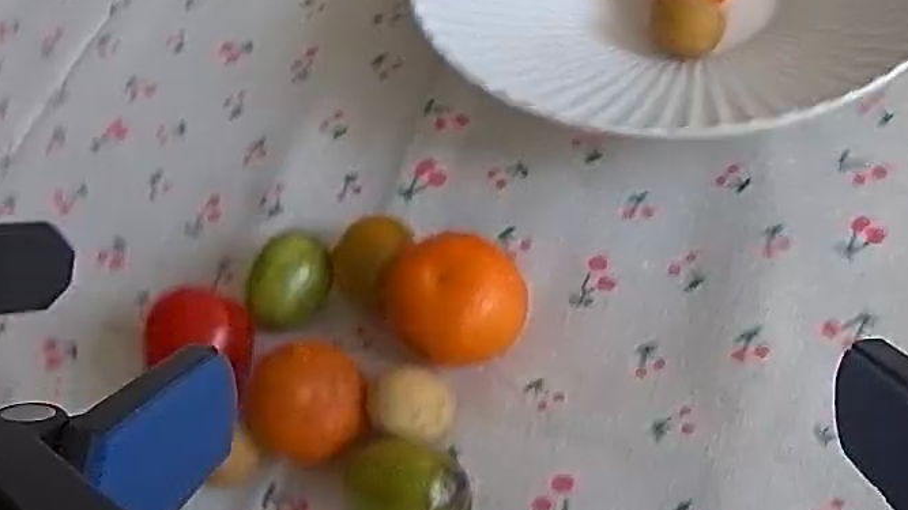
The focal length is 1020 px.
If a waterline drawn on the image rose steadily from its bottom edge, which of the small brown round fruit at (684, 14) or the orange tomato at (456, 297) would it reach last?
the small brown round fruit
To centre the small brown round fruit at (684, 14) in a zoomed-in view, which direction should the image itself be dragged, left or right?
left
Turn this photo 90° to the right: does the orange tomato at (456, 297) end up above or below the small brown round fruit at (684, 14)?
above
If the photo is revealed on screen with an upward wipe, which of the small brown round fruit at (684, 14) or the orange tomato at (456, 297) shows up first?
the orange tomato
